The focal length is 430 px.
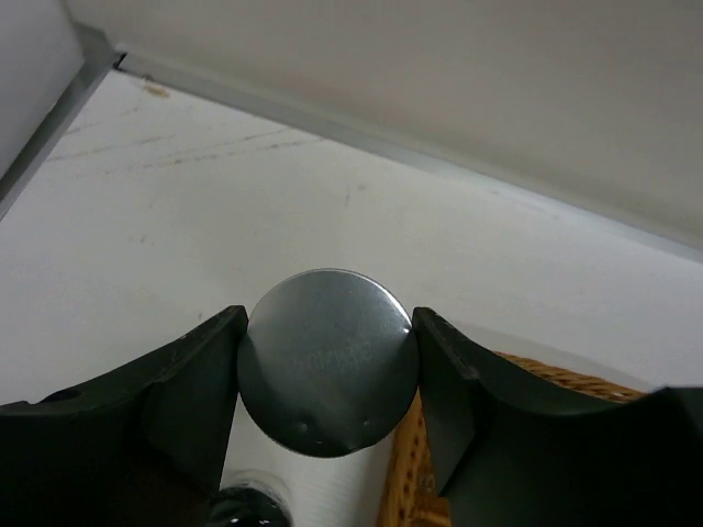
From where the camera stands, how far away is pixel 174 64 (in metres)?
0.473

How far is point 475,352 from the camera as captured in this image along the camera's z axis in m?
0.100

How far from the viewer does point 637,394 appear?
0.337 metres

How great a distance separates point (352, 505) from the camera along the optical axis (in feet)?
1.104

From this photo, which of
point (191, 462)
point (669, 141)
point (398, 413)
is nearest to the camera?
point (191, 462)

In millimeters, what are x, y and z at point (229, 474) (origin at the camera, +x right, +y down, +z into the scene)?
(-90, 161, 334)

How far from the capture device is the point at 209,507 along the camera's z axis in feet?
0.368

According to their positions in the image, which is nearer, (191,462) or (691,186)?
(191,462)

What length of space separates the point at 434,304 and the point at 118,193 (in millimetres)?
322

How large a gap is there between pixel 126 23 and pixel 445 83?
33.9 centimetres

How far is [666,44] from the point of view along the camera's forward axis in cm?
29.9

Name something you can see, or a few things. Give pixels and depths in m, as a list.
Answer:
- silver-capped bottle (327, 362): 0.132 m
- wicker tray (409, 461): 0.295 m
- table (220, 165): 0.436 m
- black-capped bottle (250, 507): 0.230 m

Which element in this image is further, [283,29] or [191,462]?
[283,29]

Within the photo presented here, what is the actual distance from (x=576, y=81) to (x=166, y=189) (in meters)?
0.378

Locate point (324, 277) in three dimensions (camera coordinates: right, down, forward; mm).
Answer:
(-6, 3, 141)

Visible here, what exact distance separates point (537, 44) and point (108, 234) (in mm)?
400

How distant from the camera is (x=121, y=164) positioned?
423 millimetres

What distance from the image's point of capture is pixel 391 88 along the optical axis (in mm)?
413
